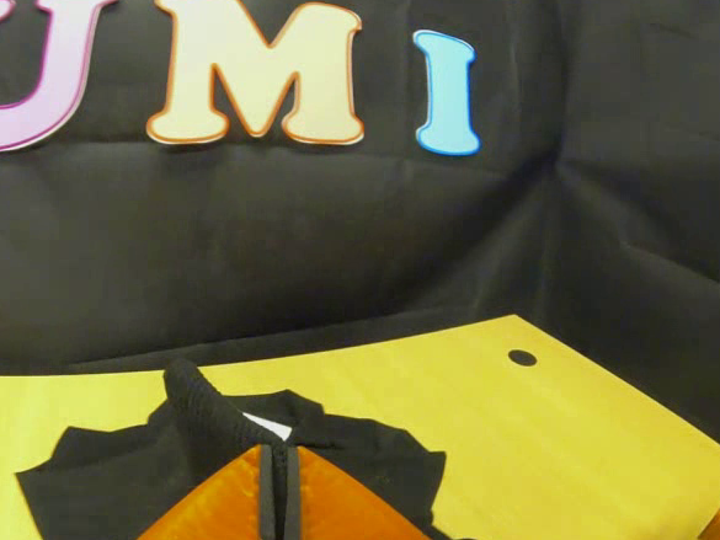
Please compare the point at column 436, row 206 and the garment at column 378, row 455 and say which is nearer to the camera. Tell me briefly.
Looks like the garment at column 378, row 455.
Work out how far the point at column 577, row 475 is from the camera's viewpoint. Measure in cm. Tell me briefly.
About 31.2 centimetres from the camera.
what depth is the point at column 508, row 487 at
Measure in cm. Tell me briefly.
It's roughly 30.2 centimetres from the lens.
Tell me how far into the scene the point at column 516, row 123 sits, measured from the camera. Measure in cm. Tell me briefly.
The point at column 516, row 123 sits about 74.4 centimetres away.
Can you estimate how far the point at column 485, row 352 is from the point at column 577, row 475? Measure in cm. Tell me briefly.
That's roughly 28.8 centimetres.
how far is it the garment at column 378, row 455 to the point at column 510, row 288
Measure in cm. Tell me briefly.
Around 66.2 centimetres, point to point.
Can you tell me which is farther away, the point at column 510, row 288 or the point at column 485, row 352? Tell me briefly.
The point at column 510, row 288.
